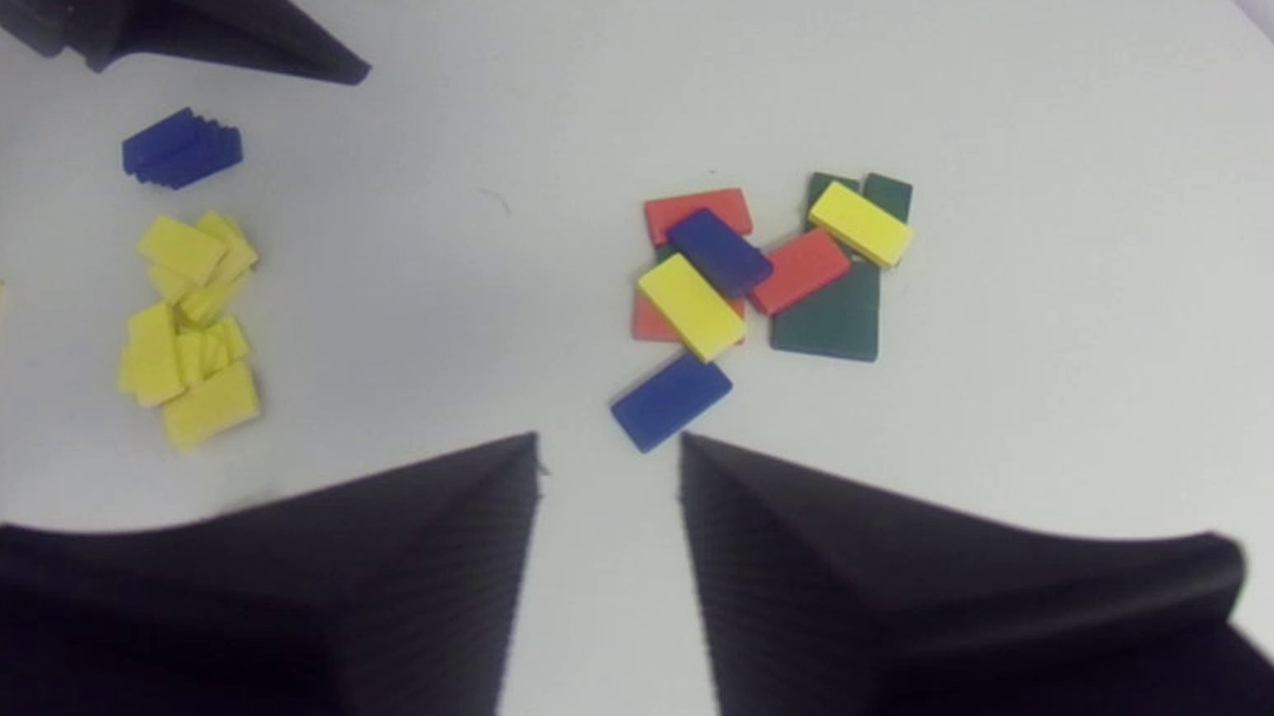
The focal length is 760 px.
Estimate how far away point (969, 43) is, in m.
0.378
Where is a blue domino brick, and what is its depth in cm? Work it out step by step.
Position in the image: (688, 383)
Opposite edges: (625, 432), (716, 366)
Span in pixels = √((716 − 625)² + (432 − 366)²) = 112 px
True span ≈ 4.2 cm
Distance = focal length × true span ÷ span in pixels = 760 × 4.2 ÷ 112 = 28.5 cm
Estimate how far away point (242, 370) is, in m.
0.270
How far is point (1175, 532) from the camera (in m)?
0.236
